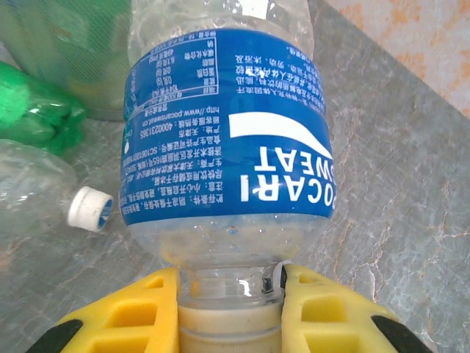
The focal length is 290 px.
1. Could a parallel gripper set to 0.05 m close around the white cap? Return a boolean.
True
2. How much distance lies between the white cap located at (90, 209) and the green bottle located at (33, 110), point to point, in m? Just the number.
0.095
